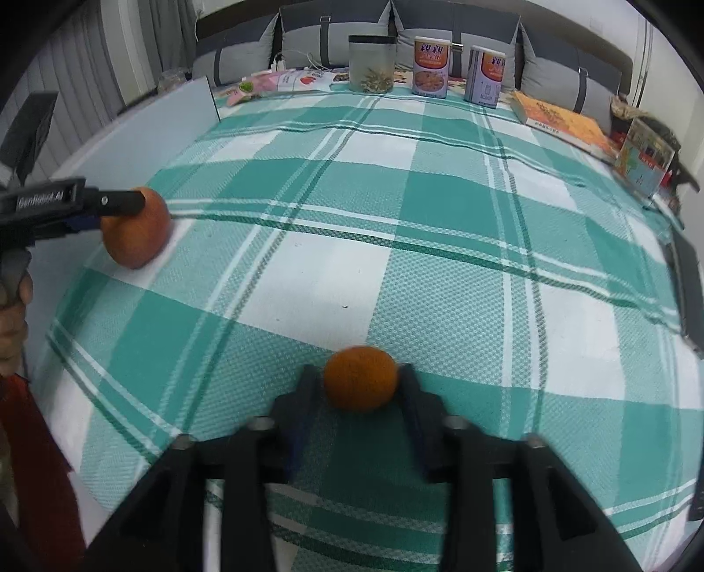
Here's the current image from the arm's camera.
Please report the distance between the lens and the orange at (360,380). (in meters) 0.107
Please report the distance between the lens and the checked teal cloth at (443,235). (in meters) 0.176
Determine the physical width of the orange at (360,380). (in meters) 0.031
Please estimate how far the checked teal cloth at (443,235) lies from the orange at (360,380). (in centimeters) 11.9
